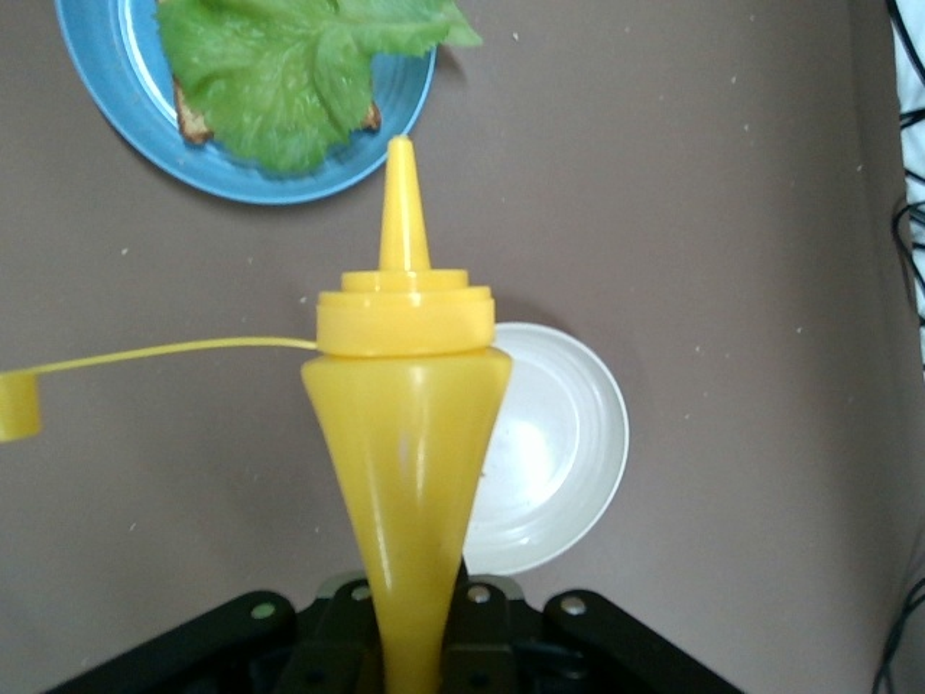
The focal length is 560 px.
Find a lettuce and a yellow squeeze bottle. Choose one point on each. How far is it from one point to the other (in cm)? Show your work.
Lettuce: at (275, 71), depth ≈ 31.1 cm
Yellow squeeze bottle: at (406, 383), depth ≈ 10.5 cm
Difference in the image plane ≈ 18.8 cm
Depth difference = 31.1 − 10.5 = 20.6 cm
Straight-line distance = √(difference in the image plane² + depth difference²) = √(18.8² + 20.6²) = 27.9 cm
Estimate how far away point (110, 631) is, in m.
0.397
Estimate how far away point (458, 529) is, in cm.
11.5
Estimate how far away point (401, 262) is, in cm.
11.7
